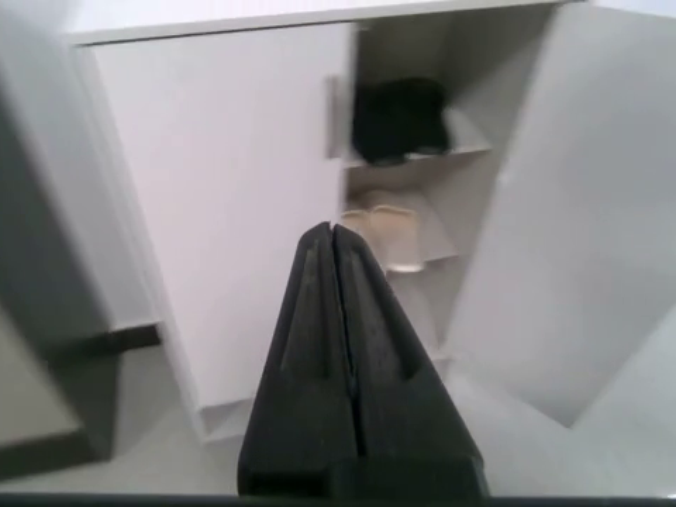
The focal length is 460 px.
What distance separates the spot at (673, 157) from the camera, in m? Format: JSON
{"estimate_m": 0.548}
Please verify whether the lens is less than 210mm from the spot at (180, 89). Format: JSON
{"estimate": false}
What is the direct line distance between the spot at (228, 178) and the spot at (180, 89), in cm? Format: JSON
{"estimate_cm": 11.8}
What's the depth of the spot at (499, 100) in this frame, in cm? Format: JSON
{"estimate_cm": 68.9}
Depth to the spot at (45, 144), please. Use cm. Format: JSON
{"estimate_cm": 74.7}
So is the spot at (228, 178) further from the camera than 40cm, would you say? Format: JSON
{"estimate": true}
